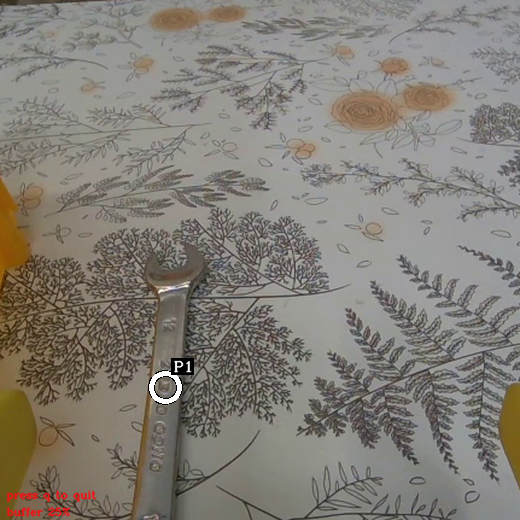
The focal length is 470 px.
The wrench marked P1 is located 8.9 cm from the end effector's fingertips.
